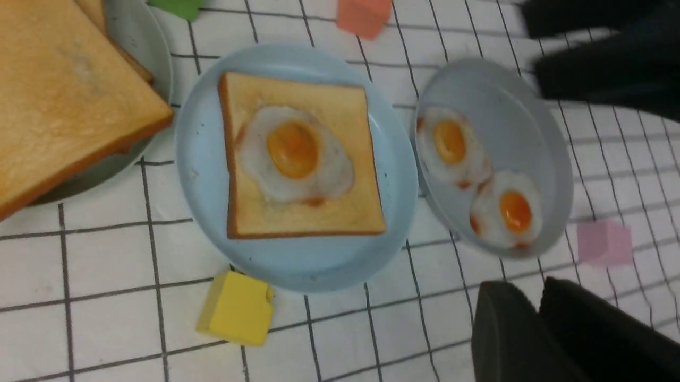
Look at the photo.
**What would the coordinates of the top slice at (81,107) be in the camera's reference frame (x right, y down, z forward), in cm?**
(-15.3, -5.2, 28.2)

